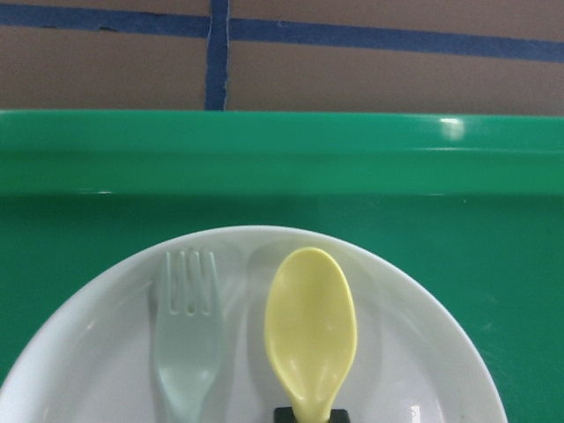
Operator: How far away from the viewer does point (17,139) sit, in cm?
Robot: 13.4 cm
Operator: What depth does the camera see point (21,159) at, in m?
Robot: 0.140 m
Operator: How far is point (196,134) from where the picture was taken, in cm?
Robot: 13.8 cm
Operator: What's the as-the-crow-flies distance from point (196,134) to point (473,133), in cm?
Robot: 9.7 cm
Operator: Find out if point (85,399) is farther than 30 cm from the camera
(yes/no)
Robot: no
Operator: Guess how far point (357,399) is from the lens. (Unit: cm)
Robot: 15.6 cm
